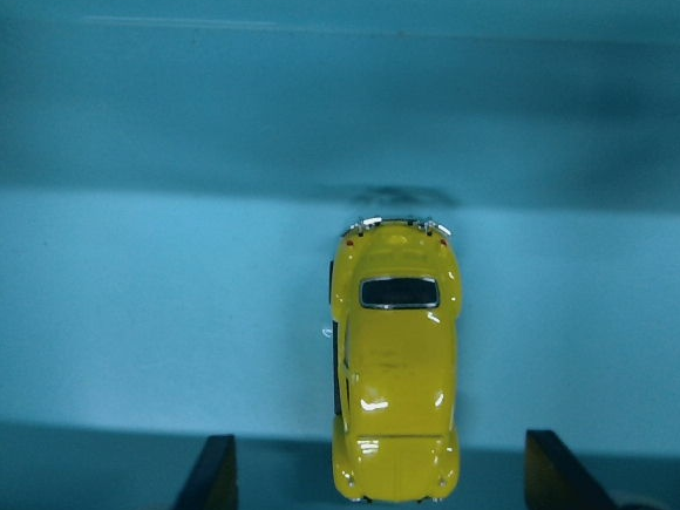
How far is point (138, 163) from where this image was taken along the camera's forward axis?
206 mm

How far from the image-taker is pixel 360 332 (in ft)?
0.610

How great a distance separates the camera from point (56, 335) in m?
0.219

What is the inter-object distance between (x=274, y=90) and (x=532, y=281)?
0.124 metres

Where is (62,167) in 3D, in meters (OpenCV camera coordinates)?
(-0.105, -0.033, 0.206)

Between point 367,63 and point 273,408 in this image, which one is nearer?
point 367,63

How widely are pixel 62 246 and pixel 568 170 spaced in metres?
0.195

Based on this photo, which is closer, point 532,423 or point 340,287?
point 340,287

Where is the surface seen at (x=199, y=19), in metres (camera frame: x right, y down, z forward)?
(-0.051, -0.086, 0.198)

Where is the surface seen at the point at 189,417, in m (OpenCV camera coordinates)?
(-0.063, 0.068, 0.227)

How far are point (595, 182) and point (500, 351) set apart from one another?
75mm

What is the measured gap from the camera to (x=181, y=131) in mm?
204

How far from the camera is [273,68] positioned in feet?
0.657

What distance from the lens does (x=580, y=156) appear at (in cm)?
20.3

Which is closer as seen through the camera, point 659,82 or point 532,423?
point 659,82

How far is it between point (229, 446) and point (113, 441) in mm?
99

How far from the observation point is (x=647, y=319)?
21.7 cm

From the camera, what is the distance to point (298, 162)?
206 millimetres

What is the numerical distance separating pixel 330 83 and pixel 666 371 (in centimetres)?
17.5

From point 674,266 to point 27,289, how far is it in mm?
253

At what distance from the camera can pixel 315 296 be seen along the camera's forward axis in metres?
0.218
